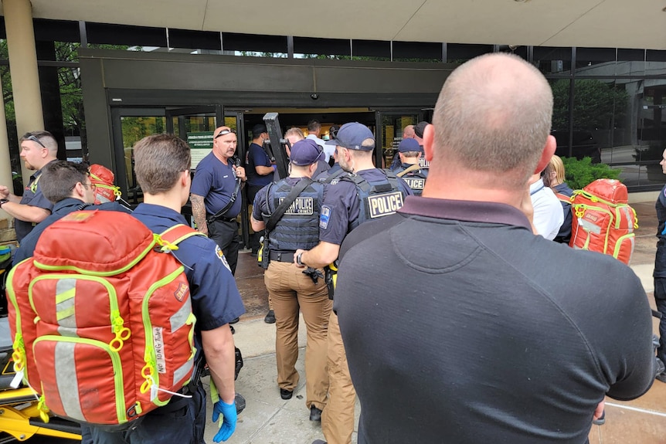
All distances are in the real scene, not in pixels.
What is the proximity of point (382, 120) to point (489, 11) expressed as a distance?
259 centimetres

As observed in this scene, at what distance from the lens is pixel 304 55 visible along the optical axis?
338 inches

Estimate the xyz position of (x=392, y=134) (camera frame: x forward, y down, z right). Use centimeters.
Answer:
(898, -179, 123)

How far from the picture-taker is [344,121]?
36.2 ft

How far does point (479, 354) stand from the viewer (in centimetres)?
90

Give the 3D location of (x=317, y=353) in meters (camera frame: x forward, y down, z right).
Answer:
(3.32, 1.00, -0.11)

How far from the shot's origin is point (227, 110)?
25.1 ft

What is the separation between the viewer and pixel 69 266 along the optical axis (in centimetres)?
149

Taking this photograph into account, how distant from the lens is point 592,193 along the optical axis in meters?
3.47

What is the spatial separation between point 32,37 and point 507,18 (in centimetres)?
748

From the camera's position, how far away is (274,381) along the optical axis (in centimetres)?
386

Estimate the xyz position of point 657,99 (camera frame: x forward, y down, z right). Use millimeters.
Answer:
(12000, -3363, 8873)

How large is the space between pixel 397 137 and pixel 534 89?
8.22 metres

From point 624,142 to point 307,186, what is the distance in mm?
11940

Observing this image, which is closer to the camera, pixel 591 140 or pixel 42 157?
pixel 42 157

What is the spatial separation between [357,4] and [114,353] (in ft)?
21.8

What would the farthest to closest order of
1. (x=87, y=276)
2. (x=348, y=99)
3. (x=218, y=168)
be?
1. (x=348, y=99)
2. (x=218, y=168)
3. (x=87, y=276)

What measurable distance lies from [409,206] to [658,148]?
47.0 feet

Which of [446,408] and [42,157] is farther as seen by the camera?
[42,157]

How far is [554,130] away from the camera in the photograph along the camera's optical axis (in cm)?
1111

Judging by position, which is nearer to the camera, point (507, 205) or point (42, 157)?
point (507, 205)

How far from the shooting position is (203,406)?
2084mm

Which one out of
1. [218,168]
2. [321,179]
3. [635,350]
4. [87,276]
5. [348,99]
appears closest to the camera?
[635,350]
